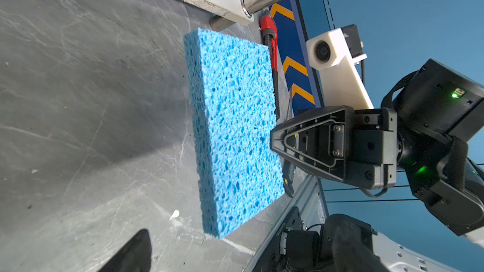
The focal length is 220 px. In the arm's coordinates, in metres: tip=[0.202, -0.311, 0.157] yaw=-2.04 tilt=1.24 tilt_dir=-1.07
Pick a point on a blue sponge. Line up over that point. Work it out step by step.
Blue sponge: pixel (239, 167)
Going straight down, the gripper lands at: (83, 233)
Error right in the image ≈ 0.039 m
Error up in the image ≈ 0.040 m
Image right, in the arm's axes = (cos(yaw), sin(yaw)) = (cos(-2.04), sin(-2.04)) = (-0.452, -0.892)
Image up, in the arm's axes = (-sin(yaw), cos(yaw)) = (0.892, -0.452)
Move = error right × image right + error up × image up = 0.039 × (-0.452, -0.892) + 0.040 × (0.892, -0.452) = (0.018, -0.053) m
New position = tip + move = (0.202, -0.311) + (0.018, -0.053) = (0.220, -0.364) m
Length of the move = √(0.018² + (-0.053)²) = 0.056 m
Lined up before moving (within 0.02 m)? 0.056 ≥ 0.02, so no
